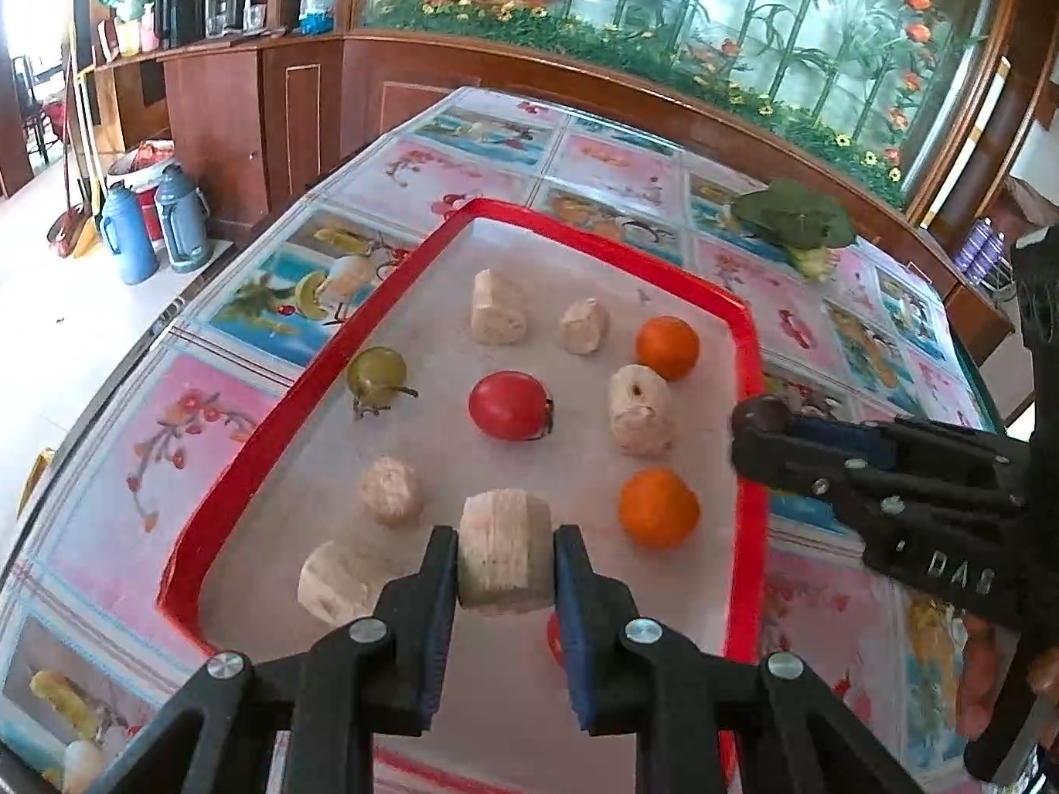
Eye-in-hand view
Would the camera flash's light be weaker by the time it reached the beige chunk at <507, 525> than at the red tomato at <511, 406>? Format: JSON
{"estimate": "no"}

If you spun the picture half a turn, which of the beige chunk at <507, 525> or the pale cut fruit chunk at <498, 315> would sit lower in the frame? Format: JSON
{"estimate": "the pale cut fruit chunk"}

